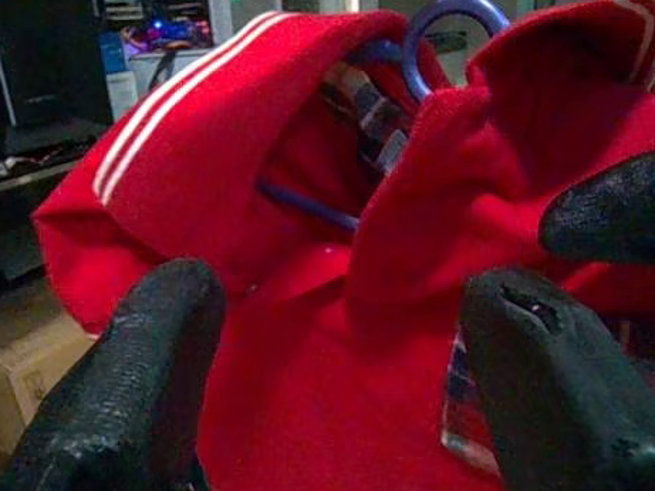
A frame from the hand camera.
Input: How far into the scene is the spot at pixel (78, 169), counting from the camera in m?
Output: 0.224
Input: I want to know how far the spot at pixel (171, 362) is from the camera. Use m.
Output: 0.069
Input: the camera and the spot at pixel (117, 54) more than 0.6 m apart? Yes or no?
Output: Yes.
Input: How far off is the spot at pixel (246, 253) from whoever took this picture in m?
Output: 0.230
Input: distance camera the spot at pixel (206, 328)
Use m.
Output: 0.091
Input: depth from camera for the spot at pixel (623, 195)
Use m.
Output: 0.161
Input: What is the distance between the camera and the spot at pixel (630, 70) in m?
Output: 0.161
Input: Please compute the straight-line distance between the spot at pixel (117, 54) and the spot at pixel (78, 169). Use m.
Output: 0.804
